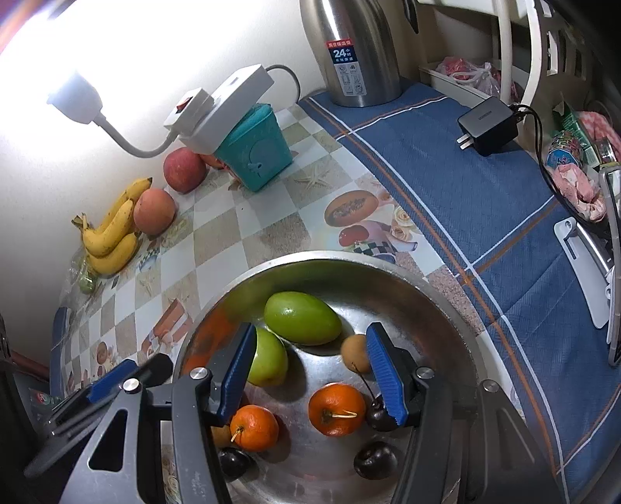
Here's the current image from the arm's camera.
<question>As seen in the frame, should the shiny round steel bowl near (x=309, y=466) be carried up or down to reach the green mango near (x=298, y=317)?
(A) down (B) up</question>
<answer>(B)</answer>
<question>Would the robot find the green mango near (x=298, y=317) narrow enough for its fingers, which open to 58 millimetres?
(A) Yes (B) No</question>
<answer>(A)</answer>
